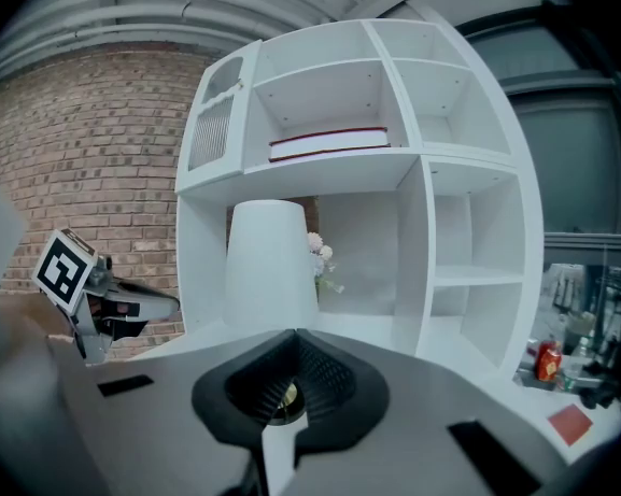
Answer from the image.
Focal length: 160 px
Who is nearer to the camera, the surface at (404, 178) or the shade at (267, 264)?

The shade at (267, 264)

